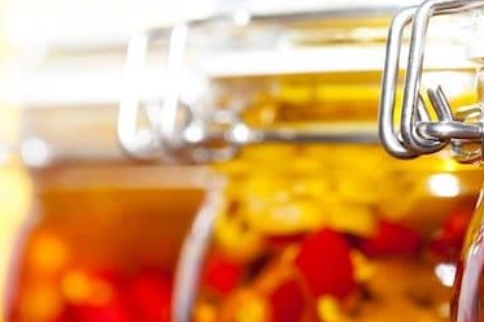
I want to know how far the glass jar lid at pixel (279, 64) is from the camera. about 0.59 m
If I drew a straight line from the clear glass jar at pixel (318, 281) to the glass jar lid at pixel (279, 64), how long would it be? about 0.05 m
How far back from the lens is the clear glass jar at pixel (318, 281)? about 0.57 m
